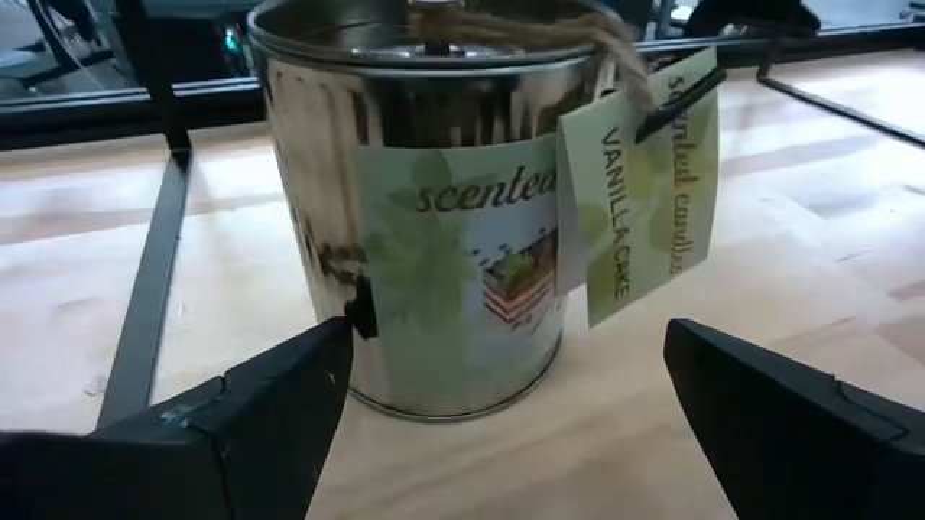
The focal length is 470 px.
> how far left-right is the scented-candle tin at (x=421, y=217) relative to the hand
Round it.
2 centimeters to the left
